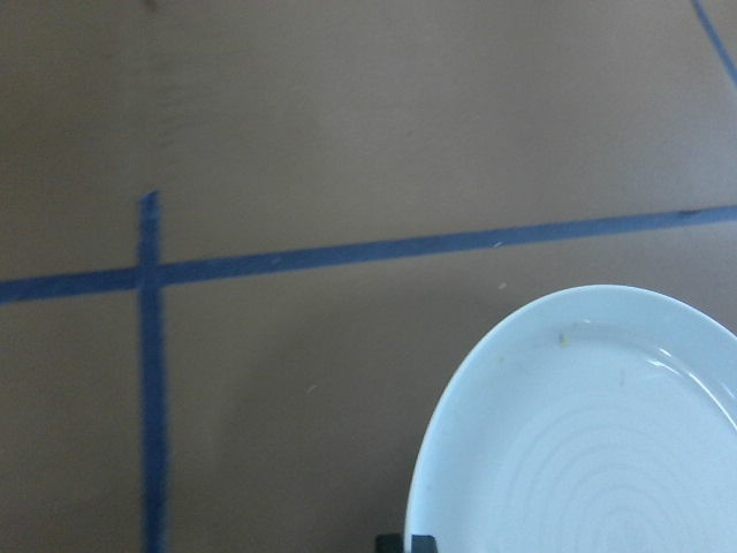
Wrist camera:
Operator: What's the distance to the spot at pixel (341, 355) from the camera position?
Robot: Maybe 23.9 cm.
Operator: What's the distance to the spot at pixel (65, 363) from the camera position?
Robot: Maybe 21.0 cm.
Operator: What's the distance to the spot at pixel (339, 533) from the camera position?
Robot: Maybe 21.2 cm.
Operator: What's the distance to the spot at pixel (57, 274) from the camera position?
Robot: Maybe 22.2 cm.
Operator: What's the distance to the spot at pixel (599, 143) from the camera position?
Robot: Maybe 32.7 cm.
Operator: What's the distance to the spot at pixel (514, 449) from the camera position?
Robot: Maybe 19.8 cm.
